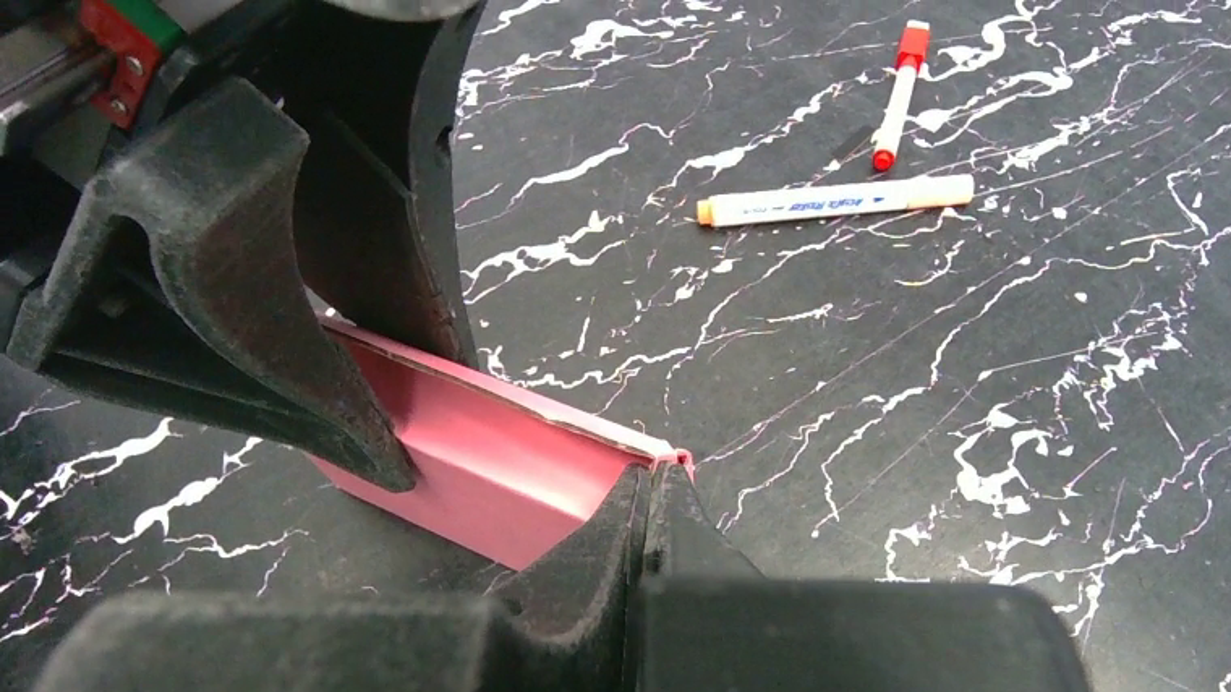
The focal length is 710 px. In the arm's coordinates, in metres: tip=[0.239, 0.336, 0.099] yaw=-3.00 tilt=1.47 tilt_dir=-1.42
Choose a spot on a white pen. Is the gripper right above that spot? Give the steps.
White pen: at (927, 190)
Going straight down, the gripper lands at: (672, 606)
Error right in the image ≈ 0.112 m
Error up in the image ≈ 0.176 m
Image right, in the arm's axes = (cos(yaw), sin(yaw)) = (cos(-3.00), sin(-3.00)) = (-0.990, -0.141)
Image up, in the arm's axes = (-sin(yaw), cos(yaw)) = (0.141, -0.990)
Move = error right · image right + error up · image up = 0.112 · (-0.990, -0.141) + 0.176 · (0.141, -0.990) = (-0.086, -0.190) m
New position = tip + move = (0.239, 0.336) + (-0.086, -0.190) = (0.153, 0.146) m
Distance to move = √((-0.086)² + (-0.190)²) = 0.209 m
Lined up (within 0.02 m)? 0.209 ≥ 0.02, so no
